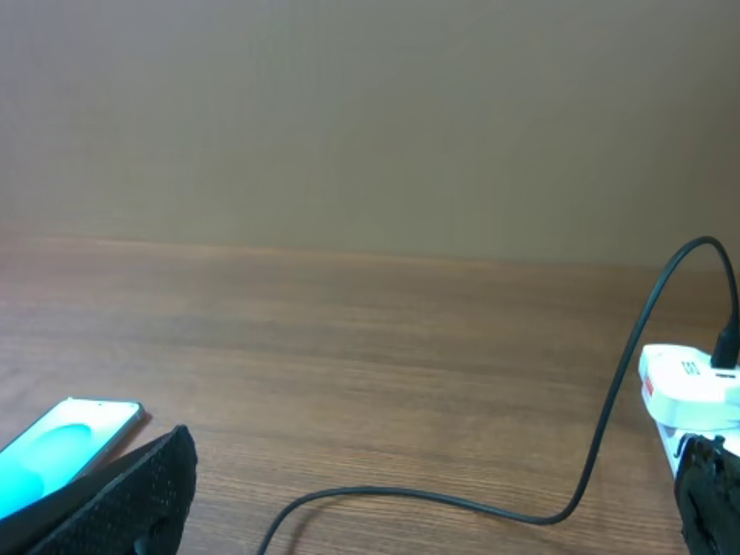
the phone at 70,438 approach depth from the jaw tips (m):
0.19
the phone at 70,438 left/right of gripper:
left
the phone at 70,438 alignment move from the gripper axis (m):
0.25 to the left, 0.17 down
